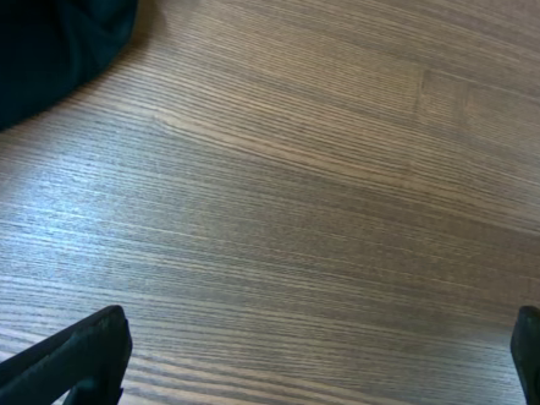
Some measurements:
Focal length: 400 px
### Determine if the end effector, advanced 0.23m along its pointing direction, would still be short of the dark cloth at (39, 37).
Nope

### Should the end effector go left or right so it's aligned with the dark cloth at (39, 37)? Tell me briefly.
Looks like left.

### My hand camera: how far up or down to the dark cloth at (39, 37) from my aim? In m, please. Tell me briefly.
Looks like 0.052m up.

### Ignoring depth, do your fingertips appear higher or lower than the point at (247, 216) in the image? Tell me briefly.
In the image, the fingertips appear lower than the point at (247, 216).

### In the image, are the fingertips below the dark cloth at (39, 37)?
Yep.

